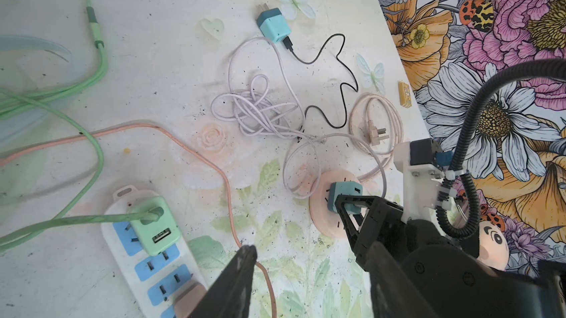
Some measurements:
- If you cut the photo in half but wanted to keep the green adapter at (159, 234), which half would you keep, left or right?
- left
- Going from the bottom of the image toward the top, which do you get to later: the teal plug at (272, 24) or the green adapter?
- the teal plug
- If the photo were flipped upside down, which of the green adapter or the teal plug would end up nearer the bottom edge?
- the teal plug
- Of the teal plug and the green adapter, how many sit further left in the photo than the green adapter: none or one?
- none
- If the two objects were slid sideways until they lined up along the camera's line of sight, which would be blocked from view, the green adapter or the teal plug?
- the teal plug
- Which way should the gripper move sideways to back away from the teal plug, right or left, from the camera's view?
- right
